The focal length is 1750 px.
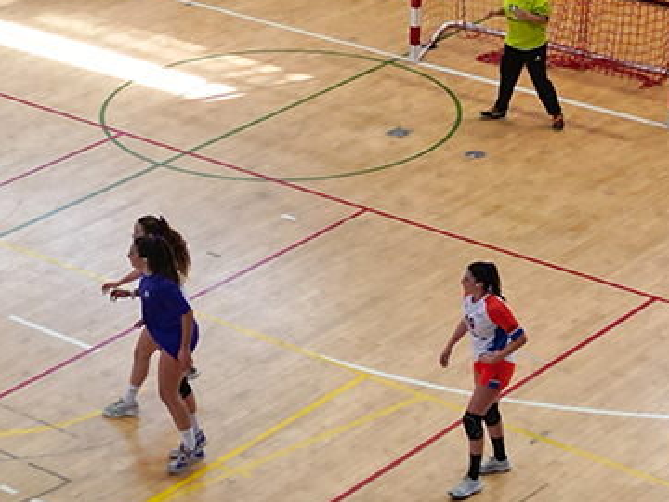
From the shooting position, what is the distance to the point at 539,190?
729 inches

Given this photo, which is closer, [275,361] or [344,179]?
[275,361]

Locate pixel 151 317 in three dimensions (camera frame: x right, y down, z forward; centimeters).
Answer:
(-140, 50, 1330)

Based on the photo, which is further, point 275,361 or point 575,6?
point 575,6

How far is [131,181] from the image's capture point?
18527 millimetres

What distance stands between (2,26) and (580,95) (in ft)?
24.5

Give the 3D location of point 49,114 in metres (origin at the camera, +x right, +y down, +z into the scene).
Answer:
(-3.30, -1.58, 20.16)

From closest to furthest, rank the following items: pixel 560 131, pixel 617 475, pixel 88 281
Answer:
pixel 617 475 → pixel 88 281 → pixel 560 131

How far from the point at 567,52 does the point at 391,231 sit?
5.63m

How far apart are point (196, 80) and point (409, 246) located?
489 cm

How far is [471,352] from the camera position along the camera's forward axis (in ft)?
51.1

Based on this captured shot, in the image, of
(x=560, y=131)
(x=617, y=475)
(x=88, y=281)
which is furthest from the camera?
(x=560, y=131)

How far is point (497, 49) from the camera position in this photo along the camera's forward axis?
22.2 m

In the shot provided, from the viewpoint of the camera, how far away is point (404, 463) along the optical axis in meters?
13.9

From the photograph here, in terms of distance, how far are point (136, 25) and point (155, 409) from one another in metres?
9.13

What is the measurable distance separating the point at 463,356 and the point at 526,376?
610 millimetres

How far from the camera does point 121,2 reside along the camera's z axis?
2338cm

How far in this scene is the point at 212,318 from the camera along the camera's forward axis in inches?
628

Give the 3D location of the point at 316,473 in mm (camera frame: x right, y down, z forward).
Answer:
(-138, 1760, 13808)

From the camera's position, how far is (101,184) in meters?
18.4

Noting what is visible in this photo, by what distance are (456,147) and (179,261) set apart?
6.86 m

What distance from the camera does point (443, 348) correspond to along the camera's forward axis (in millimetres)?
15596

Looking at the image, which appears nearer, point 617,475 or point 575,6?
point 617,475
